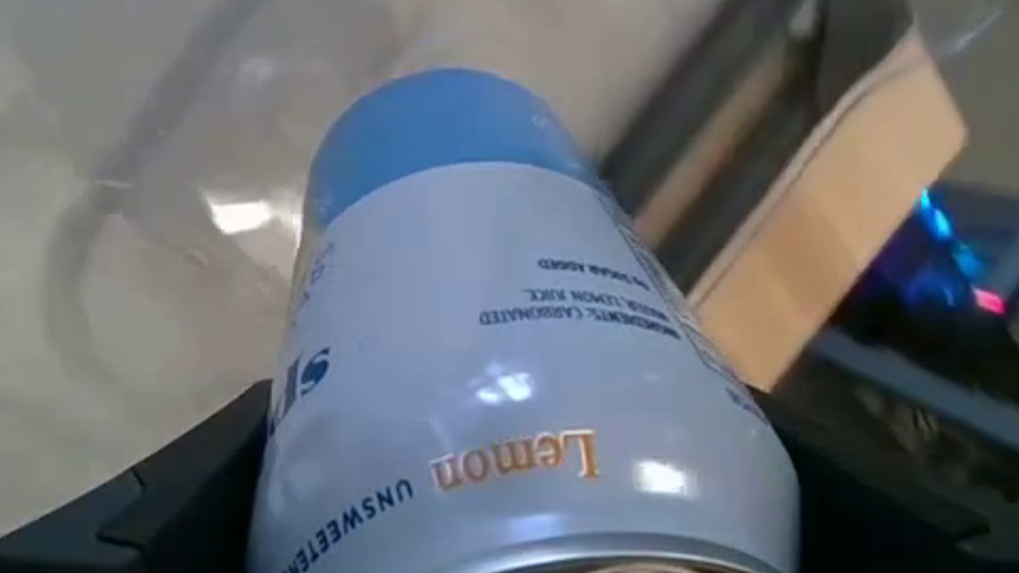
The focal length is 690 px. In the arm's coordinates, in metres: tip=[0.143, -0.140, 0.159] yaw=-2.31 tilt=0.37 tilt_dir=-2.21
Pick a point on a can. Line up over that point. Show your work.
Can: at (525, 499)
Going straight down, the gripper lands at: (505, 409)
Error right in the picture ≈ -0.019 m (as if seen from straight overhead; perspective puts the point's pixel right of the landing spot)
Error up in the picture ≈ 0.015 m (as if seen from straight overhead; perspective puts the point's pixel below the landing spot)
Picture right, in the arm's axes = (cos(yaw), sin(yaw)) = (cos(-2.31), sin(-2.31)) = (-0.674, -0.739)
Picture up, in the arm's axes = (-sin(yaw), cos(yaw)) = (0.739, -0.674)
Move = error right * picture right + error up * picture up = -0.019 * (-0.674, -0.739) + 0.015 * (0.739, -0.674) = (0.024, 0.004) m
Goal = tip + move = (0.143, -0.140) + (0.024, 0.004) = (0.167, -0.136) m
Length of the move = sqrt(0.024^2 + 0.004^2) = 0.024 m
Lined up before the move (within 0.02 m)? 0.024 >= 0.02, so no
